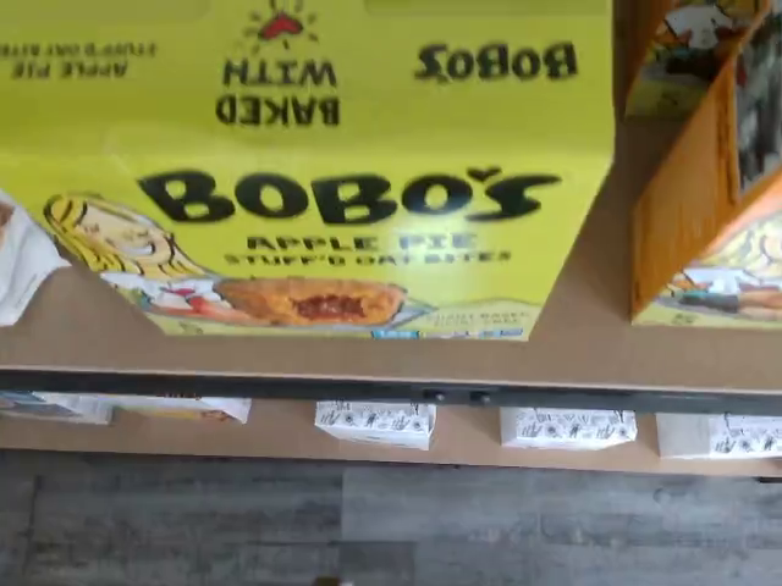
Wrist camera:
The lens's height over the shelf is 12.1 inches.
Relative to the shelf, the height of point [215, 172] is 5.7 inches.
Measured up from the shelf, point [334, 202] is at 5.1 inches.
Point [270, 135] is 6.0 inches above the shelf.
